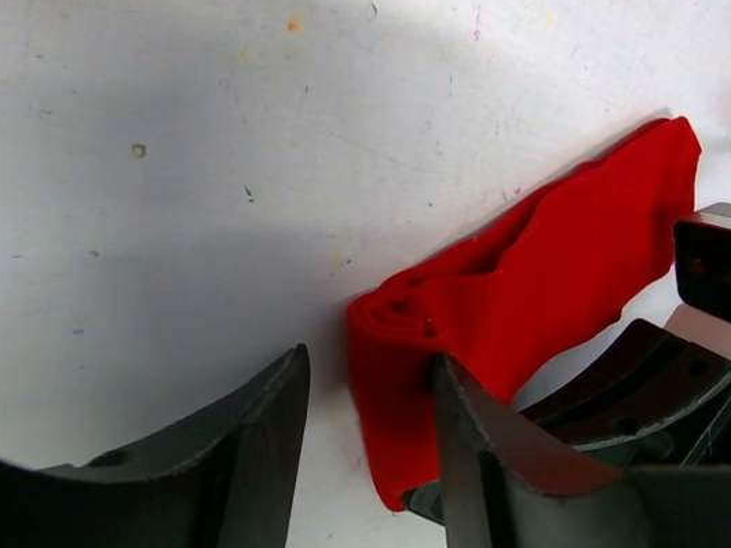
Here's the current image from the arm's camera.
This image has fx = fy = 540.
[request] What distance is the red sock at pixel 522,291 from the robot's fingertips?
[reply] 7 cm
